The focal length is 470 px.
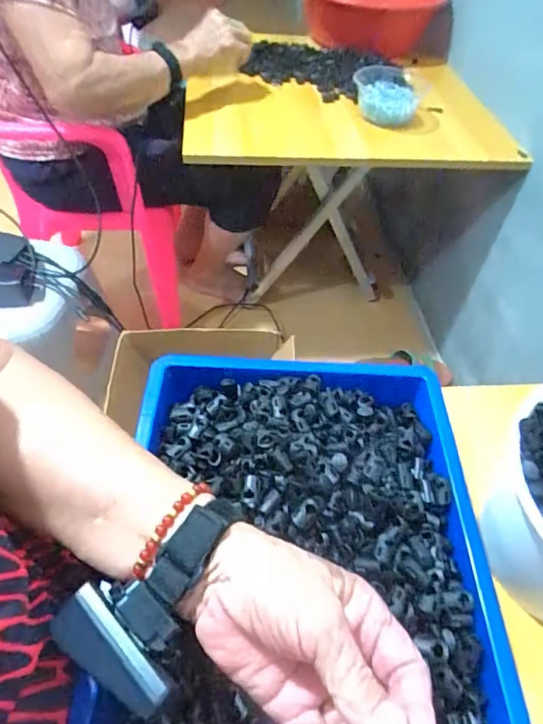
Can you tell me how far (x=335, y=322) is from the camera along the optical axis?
4.504ft

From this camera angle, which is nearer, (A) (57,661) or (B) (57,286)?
(A) (57,661)

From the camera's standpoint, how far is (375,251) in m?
1.19

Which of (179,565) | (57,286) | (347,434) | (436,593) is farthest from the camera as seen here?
(57,286)

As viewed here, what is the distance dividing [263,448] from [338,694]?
0.16 metres

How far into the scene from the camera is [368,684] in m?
0.22

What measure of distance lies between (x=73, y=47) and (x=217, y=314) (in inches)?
26.76

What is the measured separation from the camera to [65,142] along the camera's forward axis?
79.0 cm

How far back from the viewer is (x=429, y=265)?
121.8 cm

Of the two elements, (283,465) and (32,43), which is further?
(32,43)

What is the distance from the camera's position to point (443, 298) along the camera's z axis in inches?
50.64

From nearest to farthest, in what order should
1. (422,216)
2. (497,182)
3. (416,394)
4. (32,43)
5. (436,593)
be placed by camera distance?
(436,593), (416,394), (32,43), (497,182), (422,216)

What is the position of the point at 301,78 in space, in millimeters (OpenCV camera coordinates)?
(63, -590, 971)

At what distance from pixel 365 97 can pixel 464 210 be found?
14.71 inches

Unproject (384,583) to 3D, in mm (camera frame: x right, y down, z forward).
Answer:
(72, 140, 295)

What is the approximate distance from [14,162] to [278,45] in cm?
64.3

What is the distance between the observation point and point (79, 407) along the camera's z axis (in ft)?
1.00

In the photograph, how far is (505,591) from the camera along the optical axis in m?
0.35

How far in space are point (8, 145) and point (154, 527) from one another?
0.84m

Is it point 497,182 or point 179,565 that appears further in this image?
point 497,182

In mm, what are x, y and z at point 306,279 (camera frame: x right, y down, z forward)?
(98, -227, 1289)

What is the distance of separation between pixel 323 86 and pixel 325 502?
3.085 ft

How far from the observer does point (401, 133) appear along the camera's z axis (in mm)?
860
